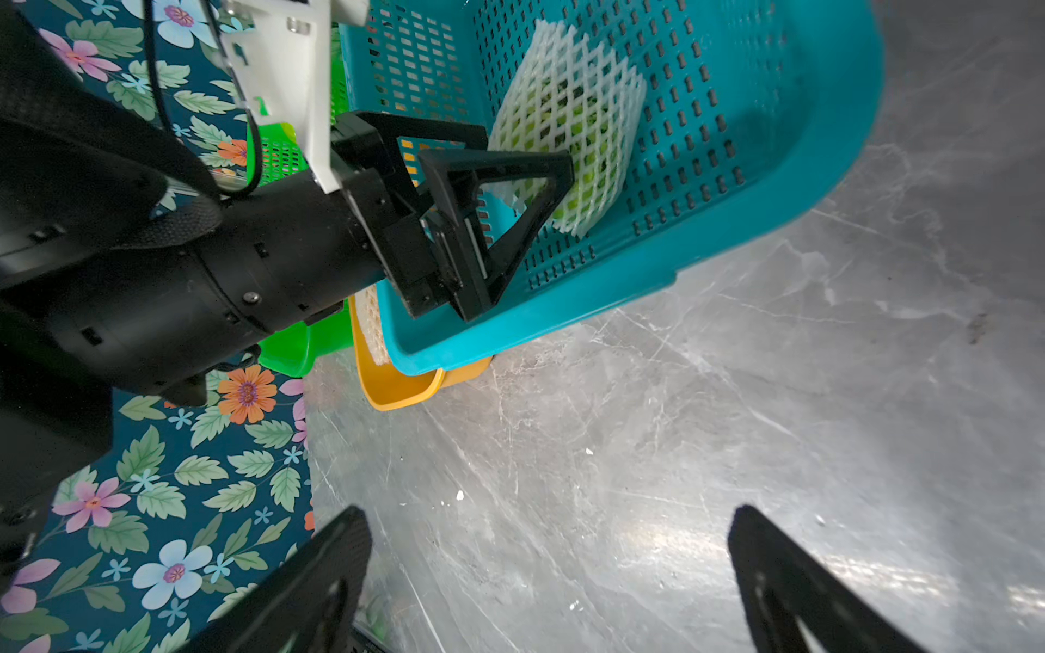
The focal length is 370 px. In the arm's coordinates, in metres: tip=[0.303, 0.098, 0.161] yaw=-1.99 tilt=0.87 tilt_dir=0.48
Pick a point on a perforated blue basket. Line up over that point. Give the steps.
Perforated blue basket: pixel (724, 157)
Going straight down, the gripper lands at: (725, 422)
Offset right in the picture ≈ 0.002 m
Offset up in the picture ≈ 0.138 m
Picture right, in the arm's axes = (cos(yaw), sin(yaw)) = (cos(-1.99), sin(-1.99)) = (-0.407, -0.913)
Picture up, in the arm's axes = (-sin(yaw), cos(yaw)) = (0.913, -0.407)
Move = offset right × picture right + offset up × picture up = 0.002 × (-0.407, -0.913) + 0.138 × (0.913, -0.407) = (0.125, -0.058) m
Goal = tip + move = (0.303, 0.098) + (0.125, -0.058) = (0.428, 0.040) m
Length of the move = √(0.125² + (-0.058)²) = 0.138 m
Lined up before moving (within 0.02 m)? 0.138 ≥ 0.02, so no
